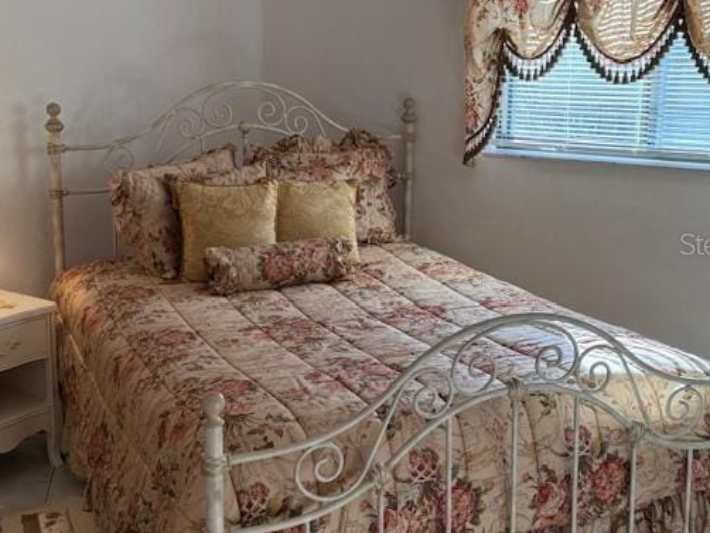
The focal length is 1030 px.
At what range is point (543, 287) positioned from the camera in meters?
4.06

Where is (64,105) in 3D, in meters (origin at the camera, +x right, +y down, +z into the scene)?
(-1.10, -0.61, 3.87)

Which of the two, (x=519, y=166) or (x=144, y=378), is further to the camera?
(x=519, y=166)

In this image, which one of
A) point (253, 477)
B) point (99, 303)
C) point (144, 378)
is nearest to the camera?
point (253, 477)

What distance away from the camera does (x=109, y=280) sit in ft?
11.6

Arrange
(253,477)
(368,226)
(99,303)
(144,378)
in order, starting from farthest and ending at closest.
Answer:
(368,226)
(99,303)
(144,378)
(253,477)

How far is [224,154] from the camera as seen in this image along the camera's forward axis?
391 cm

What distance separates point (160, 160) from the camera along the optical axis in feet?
13.8

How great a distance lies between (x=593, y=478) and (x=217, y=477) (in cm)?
93

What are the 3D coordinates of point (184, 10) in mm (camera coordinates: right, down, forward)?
(-702, -1055, 4219)

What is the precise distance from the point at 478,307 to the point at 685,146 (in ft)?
3.50

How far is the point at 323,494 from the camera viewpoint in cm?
219

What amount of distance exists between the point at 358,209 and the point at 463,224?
52 centimetres

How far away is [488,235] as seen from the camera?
4.16 meters

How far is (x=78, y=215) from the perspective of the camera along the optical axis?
4.00m

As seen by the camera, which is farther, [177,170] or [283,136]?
[283,136]

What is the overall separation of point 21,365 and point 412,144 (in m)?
1.78

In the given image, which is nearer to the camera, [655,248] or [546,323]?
[546,323]

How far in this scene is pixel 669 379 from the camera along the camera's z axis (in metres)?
2.42

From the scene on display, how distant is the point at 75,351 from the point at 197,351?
814 mm

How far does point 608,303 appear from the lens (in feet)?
12.8

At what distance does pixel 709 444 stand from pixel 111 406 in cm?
159

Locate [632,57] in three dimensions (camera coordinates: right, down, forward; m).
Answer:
(0.96, -0.73, 3.55)
